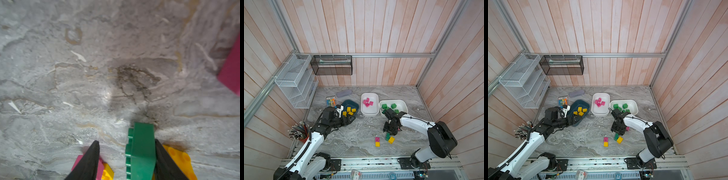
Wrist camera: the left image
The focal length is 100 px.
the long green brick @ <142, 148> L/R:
right
